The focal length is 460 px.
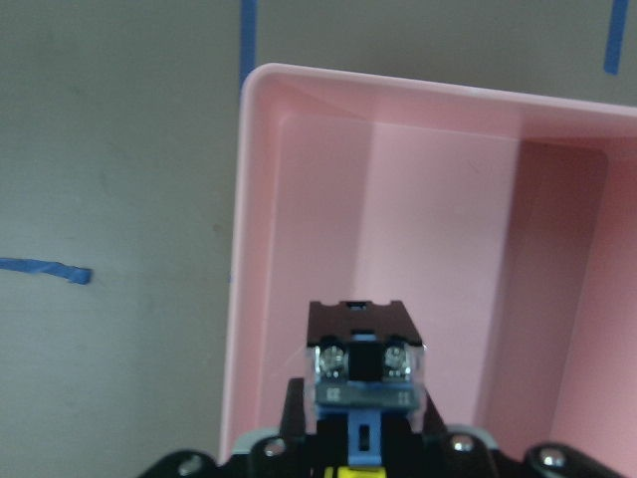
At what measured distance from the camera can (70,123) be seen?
0.293m

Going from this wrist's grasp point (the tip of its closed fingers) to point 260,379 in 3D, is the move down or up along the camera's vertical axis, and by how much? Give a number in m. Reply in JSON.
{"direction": "down", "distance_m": 0.040}

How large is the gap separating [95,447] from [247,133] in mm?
268

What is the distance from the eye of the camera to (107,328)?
0.317 metres

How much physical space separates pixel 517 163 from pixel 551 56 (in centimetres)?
6.9

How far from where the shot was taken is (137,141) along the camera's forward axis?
0.968 feet

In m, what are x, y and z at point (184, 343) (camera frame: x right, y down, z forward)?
(-0.094, 0.071, 0.320)

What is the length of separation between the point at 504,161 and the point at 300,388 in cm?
22.1

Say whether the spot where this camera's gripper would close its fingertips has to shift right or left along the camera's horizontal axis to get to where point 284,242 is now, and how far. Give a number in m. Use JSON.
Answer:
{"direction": "left", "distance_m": 0.036}

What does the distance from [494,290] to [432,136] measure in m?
0.113

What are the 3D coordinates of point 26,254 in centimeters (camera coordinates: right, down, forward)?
(-19.6, 0.9, 30.8)

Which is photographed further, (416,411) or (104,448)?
(104,448)

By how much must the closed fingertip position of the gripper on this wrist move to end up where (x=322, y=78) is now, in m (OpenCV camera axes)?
(-0.011, -0.130, 0.044)

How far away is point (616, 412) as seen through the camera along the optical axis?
301mm

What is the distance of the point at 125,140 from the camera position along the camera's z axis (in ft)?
0.968

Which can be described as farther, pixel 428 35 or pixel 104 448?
pixel 104 448

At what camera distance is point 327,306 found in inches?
5.71

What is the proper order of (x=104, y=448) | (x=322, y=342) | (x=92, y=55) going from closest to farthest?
1. (x=322, y=342)
2. (x=92, y=55)
3. (x=104, y=448)

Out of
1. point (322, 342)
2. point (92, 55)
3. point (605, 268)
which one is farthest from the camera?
point (605, 268)

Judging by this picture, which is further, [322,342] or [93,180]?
[93,180]

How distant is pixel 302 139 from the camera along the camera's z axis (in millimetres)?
296

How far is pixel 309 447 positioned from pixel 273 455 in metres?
0.014

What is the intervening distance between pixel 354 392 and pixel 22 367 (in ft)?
0.995

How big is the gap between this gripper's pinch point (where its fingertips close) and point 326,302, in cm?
15.6

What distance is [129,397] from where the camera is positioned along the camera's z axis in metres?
0.327

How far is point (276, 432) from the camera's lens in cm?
12.3

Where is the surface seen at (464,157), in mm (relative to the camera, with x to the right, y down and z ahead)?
(94, -54, 300)
